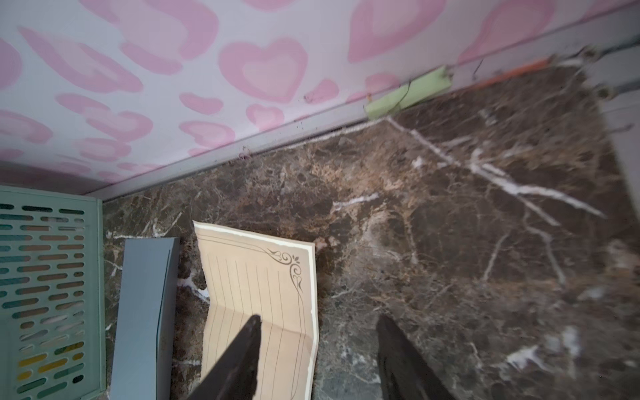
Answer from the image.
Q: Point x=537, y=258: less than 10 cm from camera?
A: No.
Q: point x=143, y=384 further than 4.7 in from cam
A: Yes.
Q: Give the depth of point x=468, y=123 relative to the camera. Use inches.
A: 7.0 in or so.
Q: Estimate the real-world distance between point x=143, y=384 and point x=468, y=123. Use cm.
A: Around 43.4 cm, point to point.
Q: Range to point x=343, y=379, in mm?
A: Depth: 188 mm.
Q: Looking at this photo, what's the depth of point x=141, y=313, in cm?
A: 28.8 cm.
